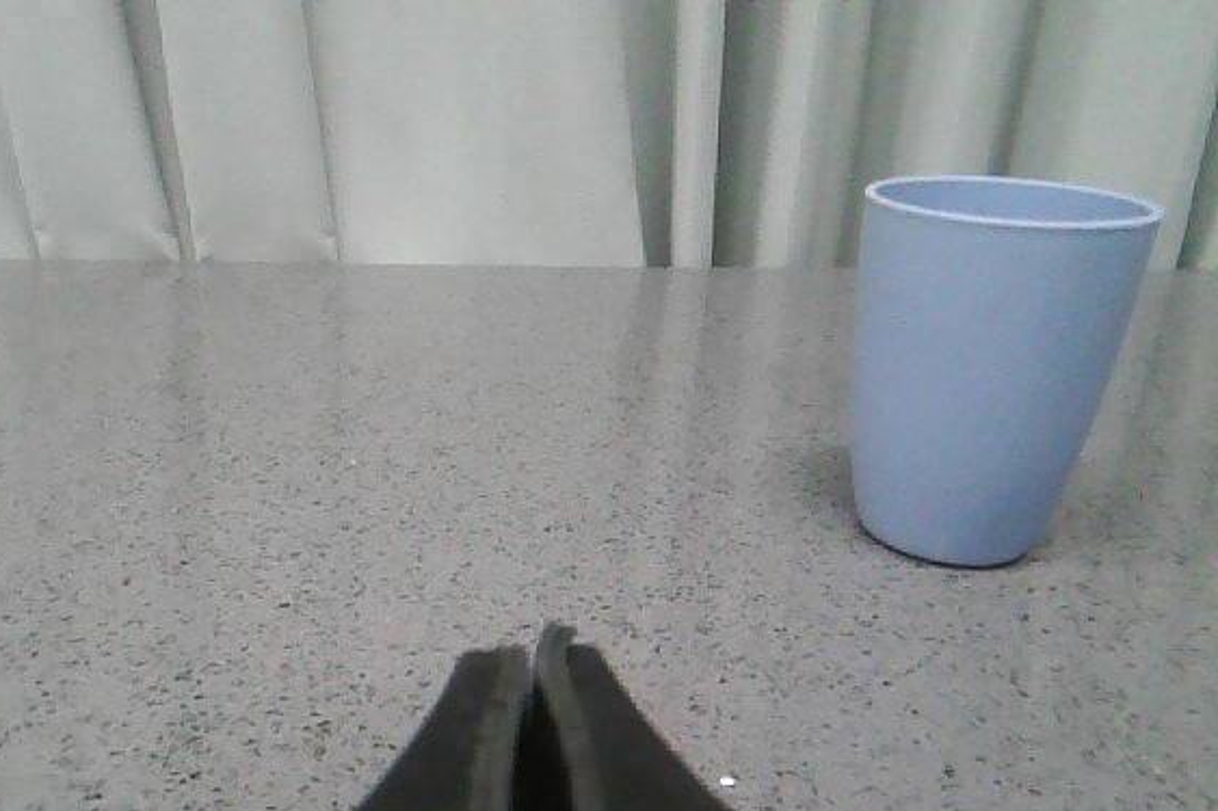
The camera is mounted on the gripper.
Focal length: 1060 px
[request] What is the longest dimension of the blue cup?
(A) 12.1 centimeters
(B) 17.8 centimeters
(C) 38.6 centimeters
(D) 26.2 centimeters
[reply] A
